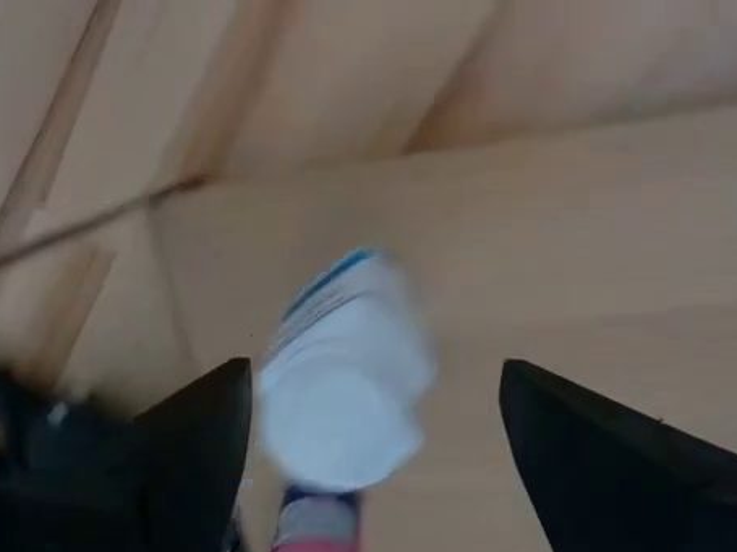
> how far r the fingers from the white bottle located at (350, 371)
3.0 cm.
